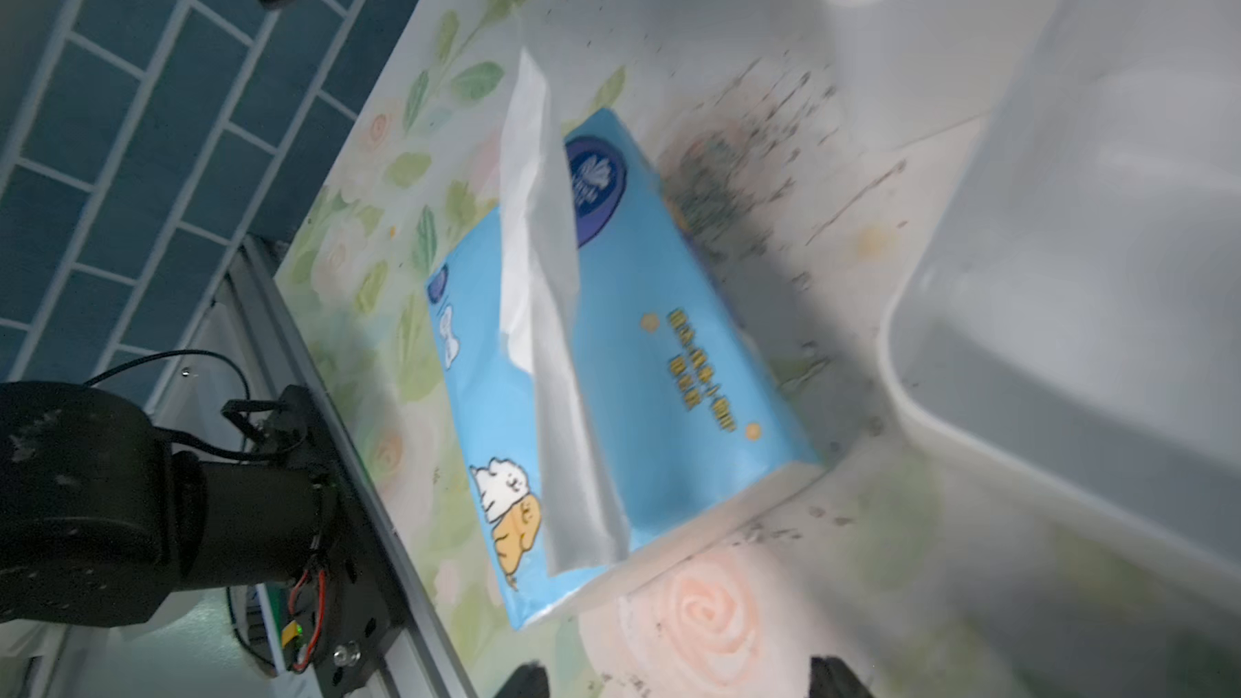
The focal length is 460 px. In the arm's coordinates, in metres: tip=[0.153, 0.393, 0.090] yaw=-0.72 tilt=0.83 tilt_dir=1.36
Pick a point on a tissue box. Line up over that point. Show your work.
Tissue box: pixel (708, 452)
Spot straight below the gripper: (773, 619)
Offset right in the image ≈ 0.000 m
Offset up in the image ≈ 0.048 m
Image right, in the arm's axes = (cos(yaw), sin(yaw)) = (cos(-0.72), sin(-0.72)) = (0.752, -0.659)
Image up, in the arm's axes = (-sin(yaw), cos(yaw)) = (0.659, 0.752)
Move = offset right · image right + offset up · image up = 0.000 · (0.752, -0.659) + 0.048 · (0.659, 0.752) = (0.032, 0.036) m
Target = tip + move = (0.153, 0.393) + (0.032, 0.036) = (0.185, 0.429) m
Distance to move = √(0.032² + 0.036²) = 0.048 m
Lined up before moving (within 0.02 m)? 0.048 ≥ 0.02, so no
